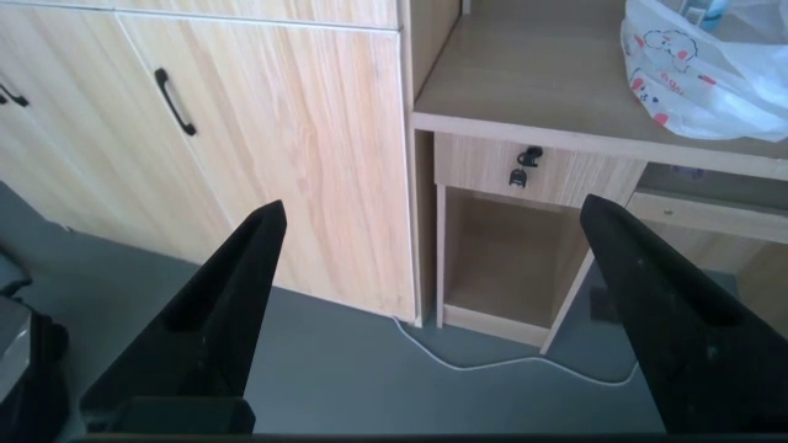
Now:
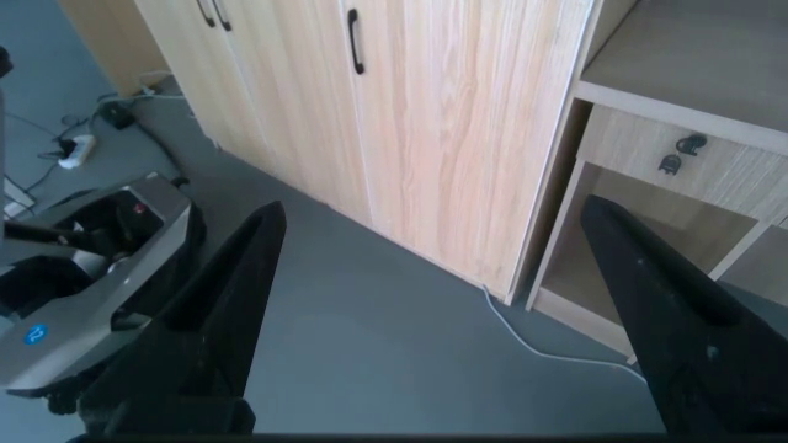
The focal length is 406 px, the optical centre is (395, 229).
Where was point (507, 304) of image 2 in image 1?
[419, 326]
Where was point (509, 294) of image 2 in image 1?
[417, 318]
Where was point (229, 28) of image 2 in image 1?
[25, 103]
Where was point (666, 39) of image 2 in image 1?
[489, 54]
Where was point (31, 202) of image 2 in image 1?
out of view
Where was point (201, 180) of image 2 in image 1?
[53, 273]
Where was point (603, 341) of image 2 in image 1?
[514, 338]
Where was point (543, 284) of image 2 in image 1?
[446, 301]
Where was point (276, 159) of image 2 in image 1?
[137, 232]
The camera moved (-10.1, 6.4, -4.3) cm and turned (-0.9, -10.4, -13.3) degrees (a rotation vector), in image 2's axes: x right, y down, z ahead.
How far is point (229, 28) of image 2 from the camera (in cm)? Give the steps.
In image 1: (25, 103)
Lens distortion: small
With the camera's turn undone = (25, 103) rotated by (0.9, 10.4, 13.3) degrees = (173, 48)
Parallax in x = 173 - 229 = -56 px
Pixels from centre = 173 - 395 = -222 px
Depth = (focal length × move right - pixels from centre × move ahead) / parallax = (406 × (-10.1) - (-222) × (-4.3)) / (-56) = (-4100.6 - 954.6) / (-56) = -5055.2 / (-56) = 90.3 cm
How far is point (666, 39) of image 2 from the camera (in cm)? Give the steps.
In image 1: (489, 54)
Lens distortion: small
With the camera's turn undone = (489, 54) rotated by (0.9, 10.4, 13.3) degrees = (614, 71)
Parallax in x = 614 - 666 = -52 px
Pixels from centre = 614 - 395 = 219 px
Depth = (focal length × move right - pixels from centre × move ahead) / parallax = (406 × (-10.1) - 219 × (-4.3)) / (-52) = (-4100.6 - (-941.7)) / (-52) = -3158.9 / (-52) = 60.7 cm
